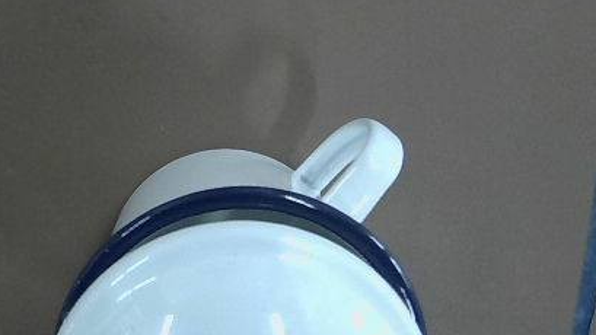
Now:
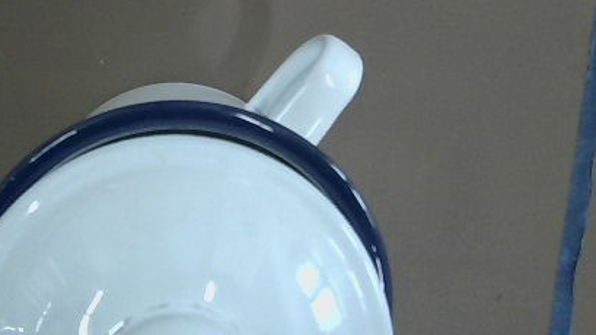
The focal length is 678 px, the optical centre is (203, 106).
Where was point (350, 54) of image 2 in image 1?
[392, 139]
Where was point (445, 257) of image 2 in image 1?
[469, 311]
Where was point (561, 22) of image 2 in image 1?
[579, 101]
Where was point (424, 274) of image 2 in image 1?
[450, 327]
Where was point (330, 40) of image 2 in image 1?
[374, 125]
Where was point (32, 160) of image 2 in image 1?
[124, 235]
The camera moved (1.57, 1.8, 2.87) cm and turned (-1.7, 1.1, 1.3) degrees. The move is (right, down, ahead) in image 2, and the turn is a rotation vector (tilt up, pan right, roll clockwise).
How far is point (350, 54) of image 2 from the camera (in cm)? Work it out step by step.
In image 1: (392, 139)
Lens distortion: small
With the camera's turn undone = (392, 139) rotated by (1.7, -1.1, -1.3) degrees = (378, 115)
Disparity in y = 115 - 54 = 61 px
Pixels from centre = 115 - 106 = 9 px
Depth = (focal length * move down - pixels from centre * move ahead) / disparity = (678 * 1.8 - 9 * 2.87) / 61 = (1220.4 - 25.83) / 61 = 1194.57 / 61 = 19.6 cm
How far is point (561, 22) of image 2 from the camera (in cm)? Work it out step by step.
In image 1: (579, 101)
Lens distortion: small
With the camera's turn undone = (579, 101) rotated by (1.7, -1.1, -1.3) degrees = (562, 73)
Disparity in y = 73 - 22 = 51 px
Pixels from centre = 73 - 106 = -33 px
Depth = (focal length * move down - pixels from centre * move ahead) / disparity = (678 * 1.8 - (-33) * 2.87) / 51 = (1220.4 - (-94.71)) / 51 = 1315.11 / 51 = 25.8 cm
